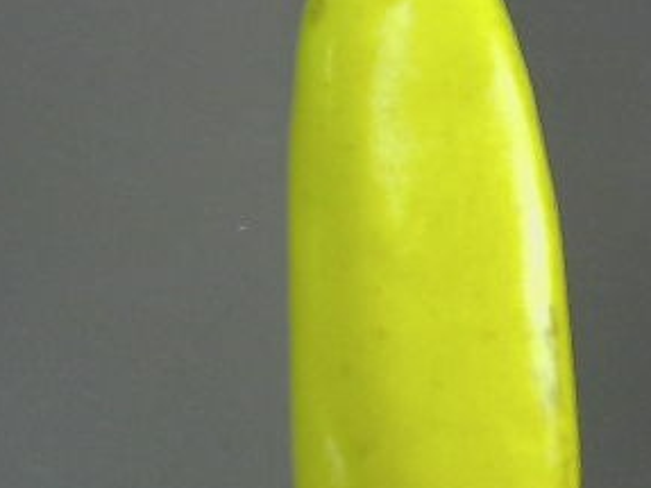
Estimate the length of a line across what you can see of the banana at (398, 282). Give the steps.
True size ≈ 3.6 cm
Edges: (291, 284), (566, 280)
Apparent size = √((566 - 291)² + (284 - 280)²) = 275 px
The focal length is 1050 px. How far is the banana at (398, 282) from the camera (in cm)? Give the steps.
Depth = focal length × true size / apparent size = 1050 × 3.6 / 275 = 13.7 cm
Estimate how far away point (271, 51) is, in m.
0.423
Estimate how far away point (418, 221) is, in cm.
13.2
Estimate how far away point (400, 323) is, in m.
0.131
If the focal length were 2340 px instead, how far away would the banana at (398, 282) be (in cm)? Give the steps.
Depth = focal length × true size / apparent size = 2340 × 3.6 / 275 = 30.6 cm
